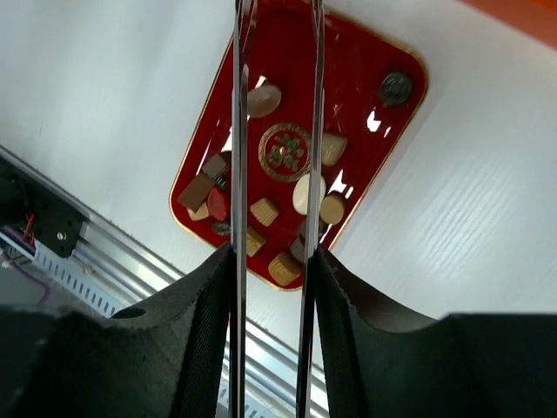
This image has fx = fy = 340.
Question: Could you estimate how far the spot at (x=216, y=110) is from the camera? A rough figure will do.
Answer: Approx. 32 cm

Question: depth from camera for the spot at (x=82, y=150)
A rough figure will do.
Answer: Approx. 39 cm

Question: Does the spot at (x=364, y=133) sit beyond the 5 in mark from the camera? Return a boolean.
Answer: True

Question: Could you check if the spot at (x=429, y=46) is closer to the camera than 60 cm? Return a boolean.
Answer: True

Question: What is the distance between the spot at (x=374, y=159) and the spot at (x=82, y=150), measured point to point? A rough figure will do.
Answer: Approx. 33 cm

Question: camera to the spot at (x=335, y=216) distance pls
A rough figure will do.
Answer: Approx. 30 cm

